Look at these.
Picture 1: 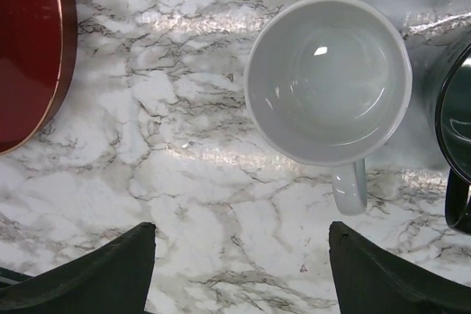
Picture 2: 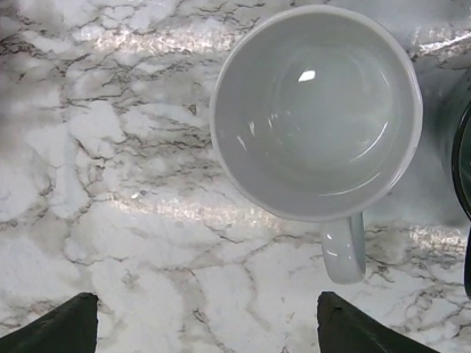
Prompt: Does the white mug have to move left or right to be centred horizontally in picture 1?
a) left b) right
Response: a) left

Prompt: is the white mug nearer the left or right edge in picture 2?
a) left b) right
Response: b) right

